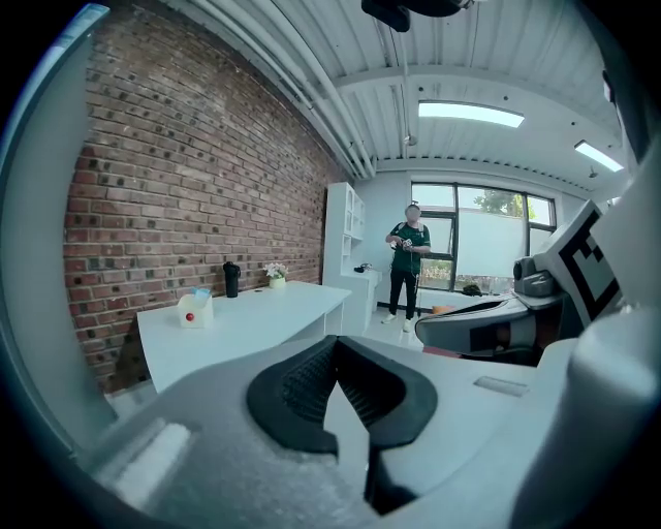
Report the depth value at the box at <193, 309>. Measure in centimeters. 44.0 cm
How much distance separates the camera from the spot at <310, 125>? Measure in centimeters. 144.3 cm
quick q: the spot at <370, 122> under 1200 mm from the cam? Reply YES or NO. NO
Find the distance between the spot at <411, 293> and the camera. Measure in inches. 76.3 in
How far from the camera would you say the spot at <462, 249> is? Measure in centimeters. 260.7 cm
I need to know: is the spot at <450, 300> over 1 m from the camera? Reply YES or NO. YES
